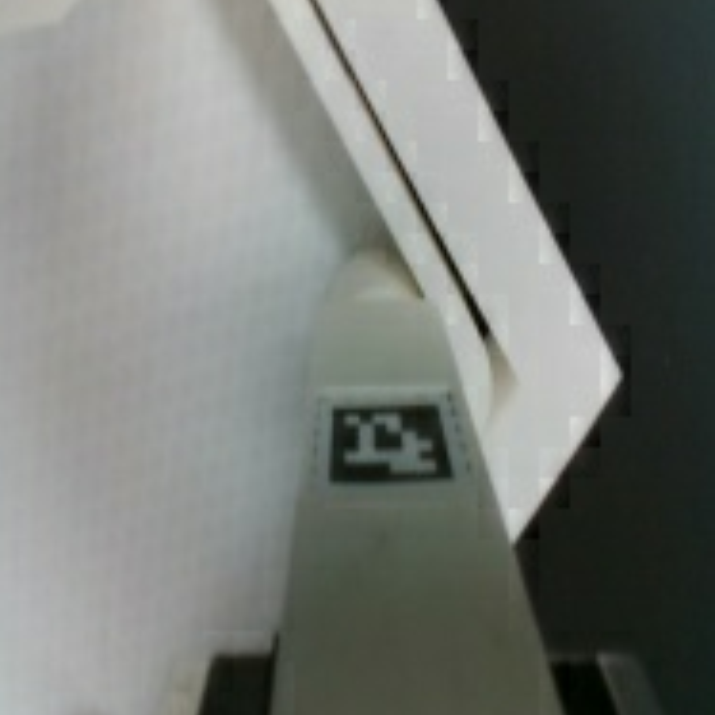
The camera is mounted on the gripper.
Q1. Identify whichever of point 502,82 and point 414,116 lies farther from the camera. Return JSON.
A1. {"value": "point 502,82"}

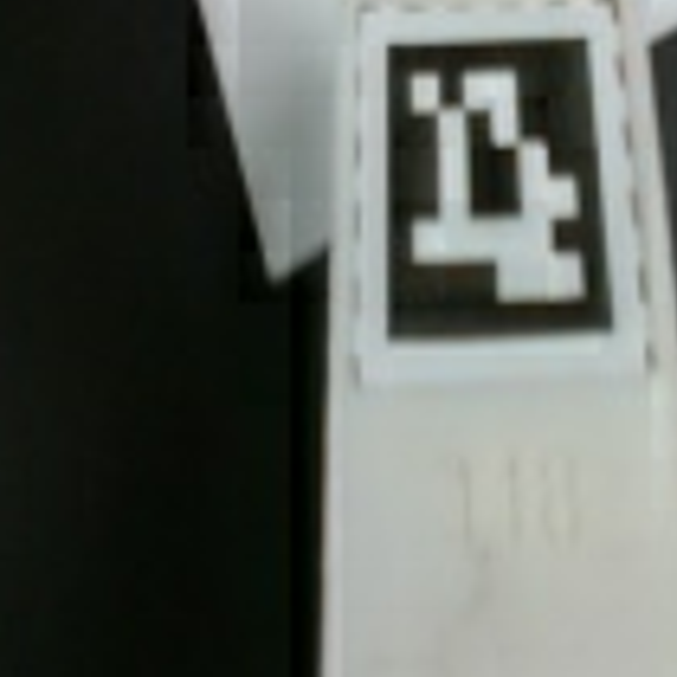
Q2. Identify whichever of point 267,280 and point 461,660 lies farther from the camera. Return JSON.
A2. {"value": "point 267,280"}

